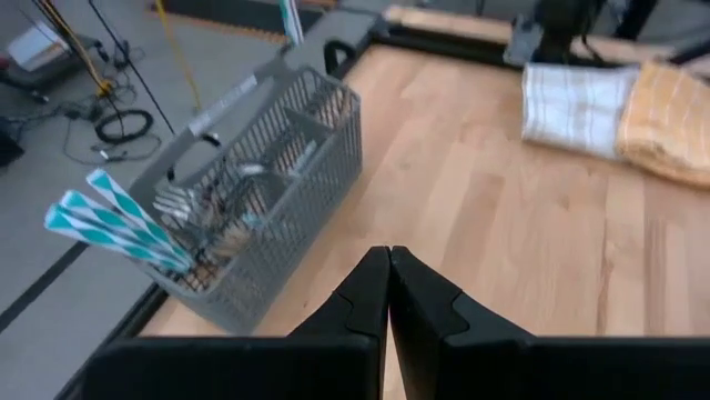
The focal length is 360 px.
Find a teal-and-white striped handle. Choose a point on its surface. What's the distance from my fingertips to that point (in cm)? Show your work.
Where the fingertips would meet: at (391, 266), depth ≈ 11.0 cm
Teal-and-white striped handle: at (100, 179), depth ≈ 27.1 cm
Forward = object depth - fingertip depth = 27.1 - 11.0 = 16.1 cm
Right of the fingertips ≈ -20.6 cm
Down from the fingertips ≈ -3.7 cm
Distance = sqrt(forward^2 + right^2 + down^2) = sqrt(16.1^2 + (-20.6)^2 + (-3.7)^2) = 26.4 cm
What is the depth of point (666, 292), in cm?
42.7
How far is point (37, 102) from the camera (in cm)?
219.8
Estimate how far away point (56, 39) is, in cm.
224.2
